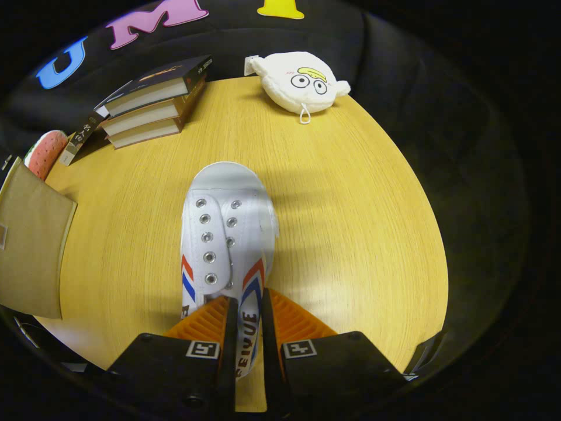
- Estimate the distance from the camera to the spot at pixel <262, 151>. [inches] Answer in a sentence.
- Its depth is about 10.4 inches.
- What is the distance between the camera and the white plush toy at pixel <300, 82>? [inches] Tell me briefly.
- 9.7 inches, roughly.
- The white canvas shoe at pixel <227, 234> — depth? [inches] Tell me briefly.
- 5.9 inches, roughly.
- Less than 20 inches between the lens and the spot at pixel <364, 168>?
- Yep
